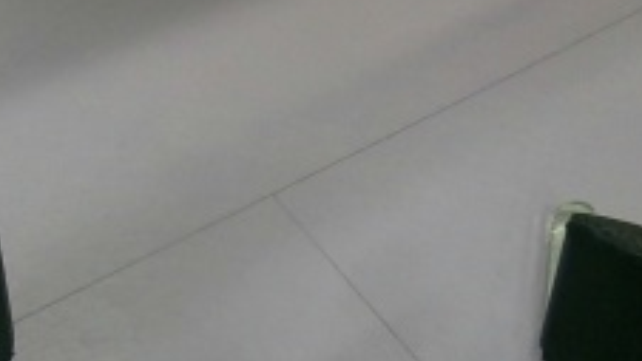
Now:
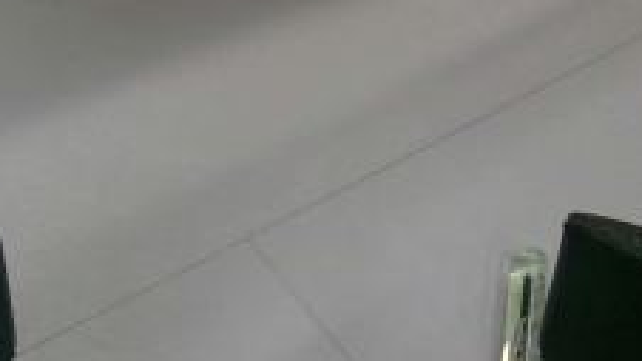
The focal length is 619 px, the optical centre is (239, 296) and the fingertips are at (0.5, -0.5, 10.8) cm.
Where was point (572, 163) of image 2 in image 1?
[618, 117]
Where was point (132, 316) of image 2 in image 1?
[151, 274]
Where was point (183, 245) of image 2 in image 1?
[204, 201]
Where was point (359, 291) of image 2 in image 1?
[390, 247]
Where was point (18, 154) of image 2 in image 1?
[35, 113]
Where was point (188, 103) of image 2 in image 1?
[208, 60]
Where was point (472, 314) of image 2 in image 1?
[512, 270]
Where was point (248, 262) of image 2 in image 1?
[274, 218]
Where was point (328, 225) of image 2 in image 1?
[357, 181]
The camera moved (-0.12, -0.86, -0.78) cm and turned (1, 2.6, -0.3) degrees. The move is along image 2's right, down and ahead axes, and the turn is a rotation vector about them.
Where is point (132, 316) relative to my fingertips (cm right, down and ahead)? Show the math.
Same point in image 1: (151, 274)
Lens distortion: small
Without the rotation = (151, 274) rotated by (-1, -2.6, 0.3) degrees = (122, 284)
Shift in y = 284 - 316 = -32 px
Pixels from centre = 284 - 296 = -12 px
Depth = (focal length * move down - pixels from centre * move ahead) / shift = (619 * (-0.86) - (-12) * (-0.78)) / (-32) = (-532.34 - 9.36) / (-32) = -541.7 / (-32) = 16.9 cm
Right of the camera = (x - centre x) * depth / focal length = (132 - 239) * 16.9 / 619 = -2.9 cm
Down from the camera = (y - centre y) * depth / focal length = (316 - 296) * 16.9 / 619 = 0.5 cm
From the fingertips = (right, down, depth) - fingertips = (-2.9, 0.5, 16.9) - (0.5, -0.5, 10.8) = (-3.4, 1.0, 6.1) cm
Would the fingertips close on that exact spot? no
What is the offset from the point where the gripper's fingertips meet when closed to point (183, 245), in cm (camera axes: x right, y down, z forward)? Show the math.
Same point in image 1: (204, 201)
Lens distortion: small
Without the rotation = (204, 201) rotated by (-1, -2.6, 0.3) degrees = (176, 211)
Shift in y = 211 - 245 = -34 px
Pixels from centre = 211 - 296 = -85 px
Depth = (focal length * move down - pixels from centre * move ahead) / shift = (619 * (-0.86) - (-85) * (-0.78)) / (-34) = (-532.34 - 66.3) / (-34) = -598.64 / (-34) = 17.6 cm
Right of the camera = (x - centre x) * depth / focal length = (183 - 239) * 17.6 / 619 = -1.6 cm
Down from the camera = (y - centre y) * depth / focal length = (245 - 296) * 17.6 / 619 = -1.5 cm
From the fingertips = (right, down, depth) - fingertips = (-1.6, -1.5, 17.6) - (0.5, -0.5, 10.8) = (-2.1, -1.0, 6.8) cm
Would the fingertips close on that exact spot? no
